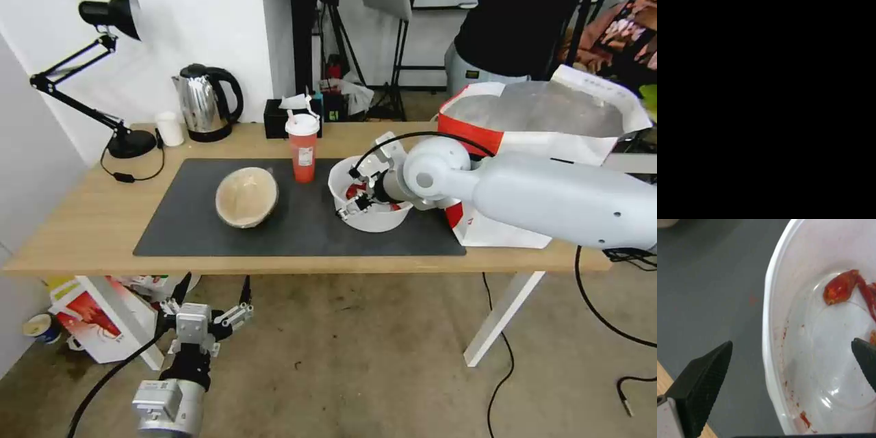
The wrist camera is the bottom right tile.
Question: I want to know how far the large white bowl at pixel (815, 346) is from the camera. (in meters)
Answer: 0.195m

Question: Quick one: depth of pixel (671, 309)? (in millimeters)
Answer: 207mm

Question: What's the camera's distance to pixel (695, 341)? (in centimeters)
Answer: 19.8cm

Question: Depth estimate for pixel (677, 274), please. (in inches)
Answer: 8.6in

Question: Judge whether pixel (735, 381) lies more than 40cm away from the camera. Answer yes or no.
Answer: no

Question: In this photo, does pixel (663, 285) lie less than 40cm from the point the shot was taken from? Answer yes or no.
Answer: yes

